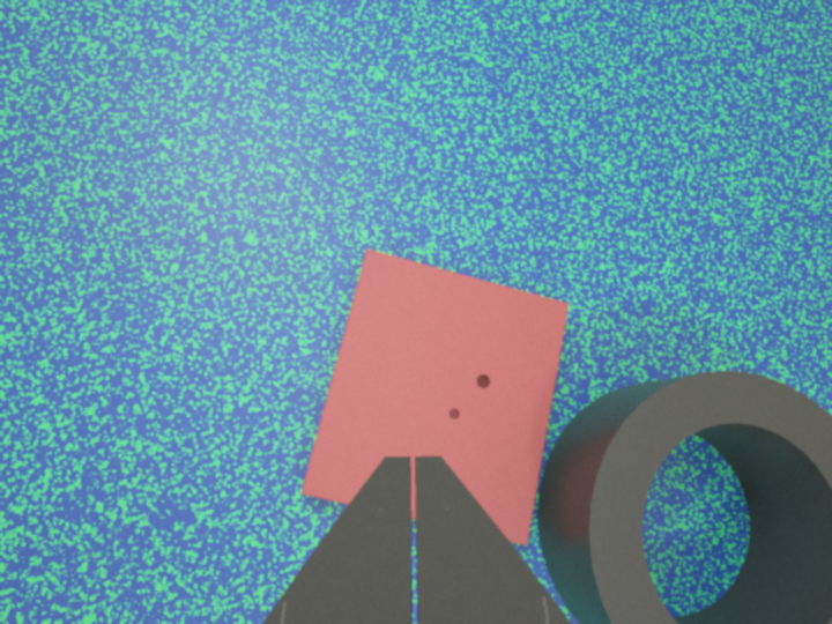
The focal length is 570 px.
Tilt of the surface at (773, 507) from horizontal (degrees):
90
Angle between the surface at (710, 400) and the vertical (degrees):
90
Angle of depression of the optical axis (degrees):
75
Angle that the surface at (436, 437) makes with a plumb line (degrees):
90
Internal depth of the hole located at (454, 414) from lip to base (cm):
0.3
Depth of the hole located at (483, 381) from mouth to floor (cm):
0.7
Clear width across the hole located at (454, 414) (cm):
0.4
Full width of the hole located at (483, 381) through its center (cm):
0.6
